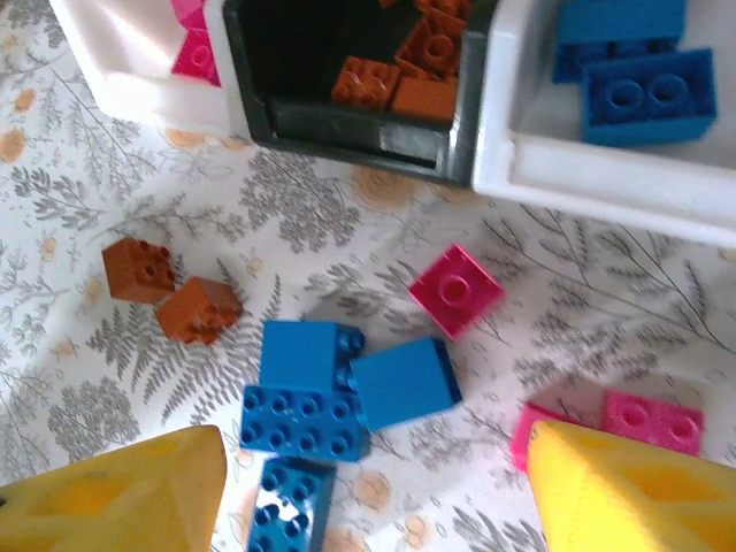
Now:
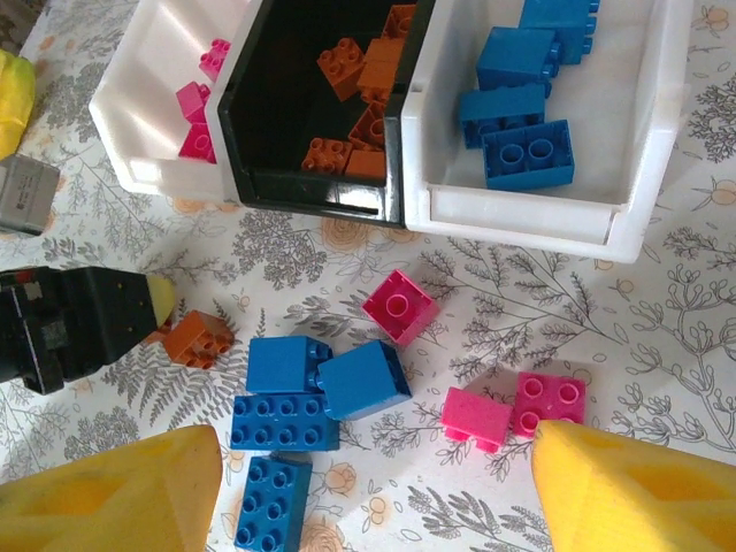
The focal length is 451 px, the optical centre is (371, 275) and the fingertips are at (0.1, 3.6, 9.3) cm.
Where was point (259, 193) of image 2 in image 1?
[276, 130]
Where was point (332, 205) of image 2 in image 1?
[373, 151]
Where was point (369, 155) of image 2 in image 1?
[425, 86]
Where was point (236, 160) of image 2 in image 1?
[246, 83]
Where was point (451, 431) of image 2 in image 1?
[512, 450]
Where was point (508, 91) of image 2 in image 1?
[634, 3]
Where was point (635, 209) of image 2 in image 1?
out of view
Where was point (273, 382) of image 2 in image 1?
[293, 377]
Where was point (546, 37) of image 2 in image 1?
out of view
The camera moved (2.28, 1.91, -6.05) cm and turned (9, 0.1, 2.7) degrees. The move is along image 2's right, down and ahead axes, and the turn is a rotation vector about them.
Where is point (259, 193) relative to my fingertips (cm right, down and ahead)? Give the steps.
In image 1: (276, 130)
Lens distortion: small
With the camera's turn undone = (276, 130) rotated by (-9, -0.1, -2.7) degrees = (274, 209)
Parallax in y = 209 - 193 = 16 px
Pixels from centre = 209 - 275 = -66 px
Depth = (focal length * move down - pixels from centre * move ahead) / parallax = (451 * 1.91 - (-66) * (-6.05)) / 16 = (861.41 - 399.3) / 16 = 462.11 / 16 = 28.9 cm
Right of the camera = (x - centre x) * depth / focal length = (259 - 371) * 28.9 / 451 = -7.2 cm
Down from the camera = (y - centre y) * depth / focal length = (193 - 275) * 28.9 / 451 = -5.3 cm
Offset = (right, down, depth) - fingertips = (-7.2, -5.3, 28.9) - (0.1, 3.6, 9.3) = (-7.3, -8.9, 19.6) cm
Is that point where the fingertips would close? no
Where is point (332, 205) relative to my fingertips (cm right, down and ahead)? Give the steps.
In image 1: (373, 151)
Lens distortion: small
With the camera's turn undone = (373, 151) rotated by (-9, -0.1, -2.7) degrees = (368, 225)
Parallax in x = 368 - 332 = 36 px
Pixels from centre = 368 - 371 = -3 px
Depth = (focal length * move right - pixels from centre * move ahead) / parallax = (451 * 2.28 - (-3) * (-6.05)) / 36 = (1028.28 - 18.15) / 36 = 1010.13 / 36 = 28.1 cm
Right of the camera = (x - centre x) * depth / focal length = (332 - 371) * 28.1 / 451 = -2.4 cm
Down from the camera = (y - centre y) * depth / focal length = (205 - 275) * 28.1 / 451 = -4.4 cm
Offset = (right, down, depth) - fingertips = (-2.4, -4.4, 28.1) - (0.1, 3.6, 9.3) = (-2.5, -8.0, 18.8) cm
Is that point where the fingertips would close? no
